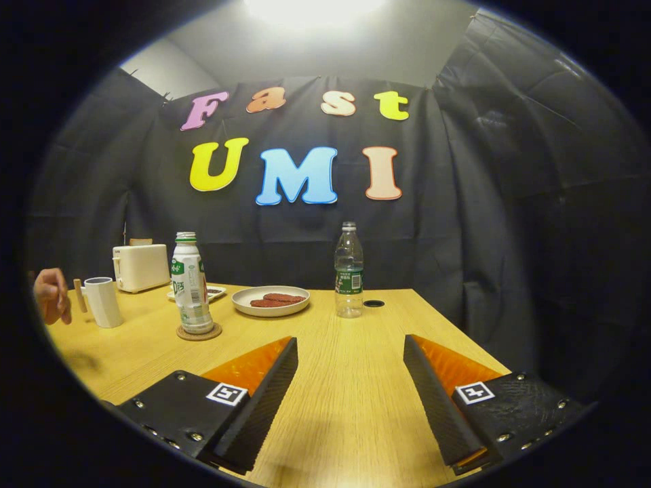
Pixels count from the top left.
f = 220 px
Which one's further back, the plate at <271, 301> or the white juice bottle at <191, 288>?
Answer:
the plate
Out of the round cork coaster at <199, 332> and the wooden table at <348, 379>, which one is the farther away?
Answer:
the round cork coaster
Quick one: how much further out is the point at <215, 207> than the point at <530, 187>?
Answer:
460 mm
Checking: how far is the point at <264, 291> from my camera right now?
Answer:
614 mm
